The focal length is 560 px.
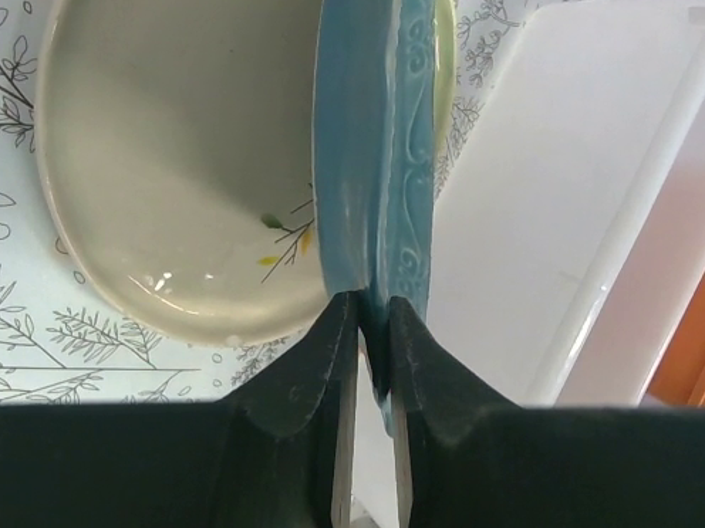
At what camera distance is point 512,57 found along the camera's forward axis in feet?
1.135

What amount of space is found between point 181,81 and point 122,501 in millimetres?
197

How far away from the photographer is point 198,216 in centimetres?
23.4

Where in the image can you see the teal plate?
[377, 107]

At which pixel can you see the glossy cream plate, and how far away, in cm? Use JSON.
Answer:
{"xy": [176, 135], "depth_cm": 21.3}

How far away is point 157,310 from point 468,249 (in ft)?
0.583

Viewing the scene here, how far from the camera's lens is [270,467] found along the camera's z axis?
4.7 centimetres

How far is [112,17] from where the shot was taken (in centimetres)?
17.9

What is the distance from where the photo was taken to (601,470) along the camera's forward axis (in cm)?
3.2

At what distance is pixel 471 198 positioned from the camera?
33.8 centimetres

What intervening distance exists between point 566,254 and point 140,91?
0.205 m

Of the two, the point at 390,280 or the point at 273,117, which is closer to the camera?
the point at 390,280

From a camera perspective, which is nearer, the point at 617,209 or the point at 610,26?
the point at 617,209

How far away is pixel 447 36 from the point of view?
0.284 m

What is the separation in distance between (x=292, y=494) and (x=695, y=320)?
0.572 meters

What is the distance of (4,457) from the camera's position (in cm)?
3.3

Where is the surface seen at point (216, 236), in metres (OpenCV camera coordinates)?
(-0.059, -0.012, 0.246)

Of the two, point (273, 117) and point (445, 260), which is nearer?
point (273, 117)

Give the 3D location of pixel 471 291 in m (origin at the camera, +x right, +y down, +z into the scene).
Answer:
(0.068, 0.016, 0.316)
